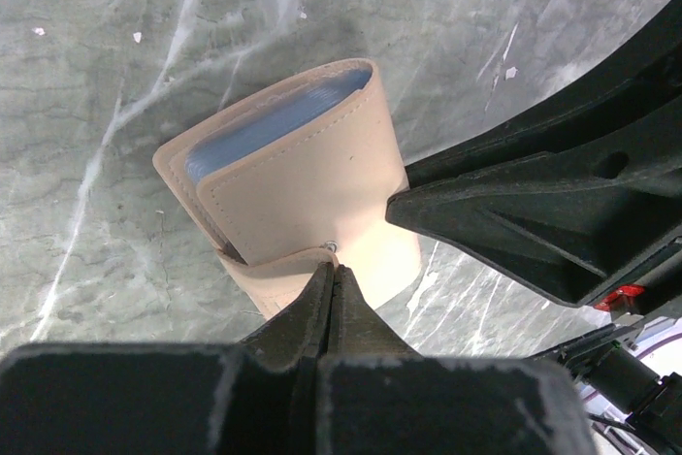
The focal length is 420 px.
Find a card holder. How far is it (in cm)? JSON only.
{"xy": [282, 173], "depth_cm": 13.4}
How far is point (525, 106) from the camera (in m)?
0.223
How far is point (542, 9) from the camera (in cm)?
19.4
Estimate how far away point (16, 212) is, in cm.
12.6
